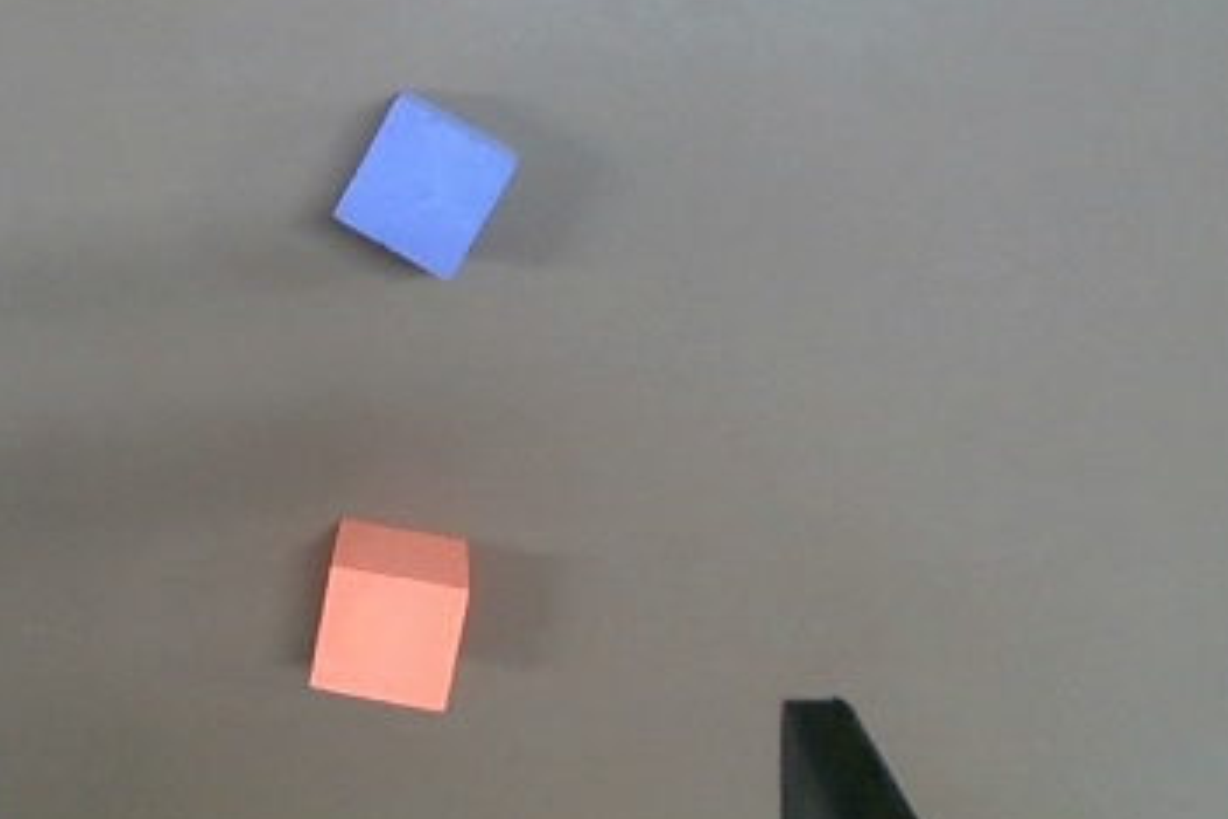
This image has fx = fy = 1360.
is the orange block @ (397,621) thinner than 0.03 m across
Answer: no
